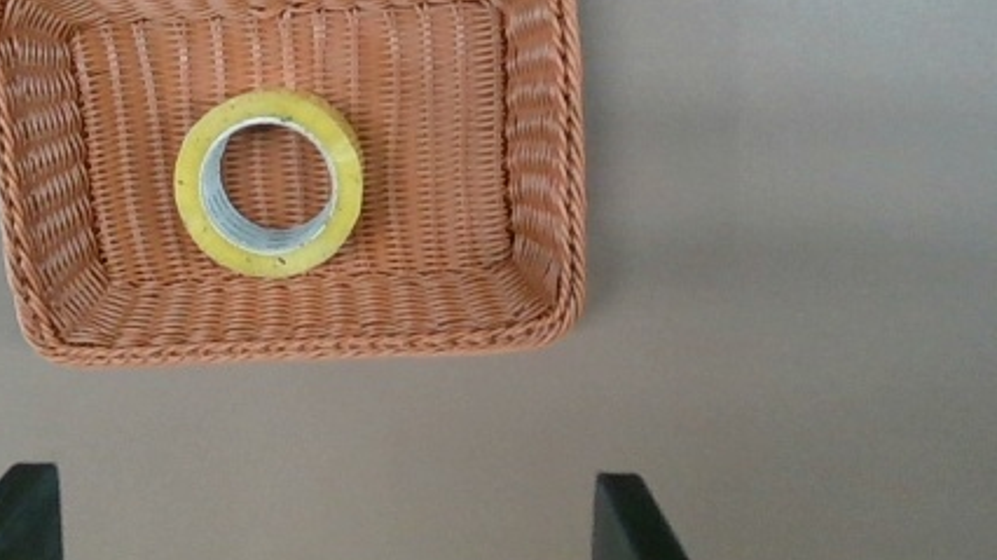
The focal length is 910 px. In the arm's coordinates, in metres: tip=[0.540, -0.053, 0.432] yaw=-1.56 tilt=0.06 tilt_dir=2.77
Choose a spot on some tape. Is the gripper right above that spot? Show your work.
Tape: pixel (272, 183)
Where the gripper would land: (384, 182)
Error right in the image: about -0.073 m
Error up in the image: about 0.001 m
Image right, in the arm's axes = (cos(yaw), sin(yaw)) = (cos(-1.56), sin(-1.56)) = (0.011, -1.000)
Image up, in the arm's axes = (-sin(yaw), cos(yaw)) = (1.000, 0.011)
Move = error right * image right + error up * image up = -0.073 * (0.011, -1.000) + 0.001 * (1.000, 0.011) = (0.000, 0.073) m
Target = tip + move = (0.540, -0.053) + (0.000, 0.073) = (0.540, 0.020) m
Length of the move = sqrt(0.000^2 + 0.073^2) = 0.073 m
Lined up (within 0.02 m)? 0.073 >= 0.02, so no
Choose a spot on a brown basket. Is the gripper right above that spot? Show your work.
Brown basket: pixel (546, 158)
Where the gripper would land: (384, 182)
Error right in the image: about 0.098 m
Error up in the image: about 0.019 m
Image right, in the arm's axes = (cos(yaw), sin(yaw)) = (cos(-1.56), sin(-1.56)) = (0.011, -1.000)
Image up, in the arm's axes = (-sin(yaw), cos(yaw)) = (1.000, 0.011)
Move = error right * image right + error up * image up = 0.098 * (0.011, -1.000) + 0.019 * (1.000, 0.011) = (0.020, -0.098) m
Target = tip + move = (0.540, -0.053) + (0.020, -0.098) = (0.560, -0.151) m
Length of the move = sqrt(0.020^2 + (-0.098)^2) = 0.100 m
Lined up (within 0.02 m)? 0.100 >= 0.02, so no
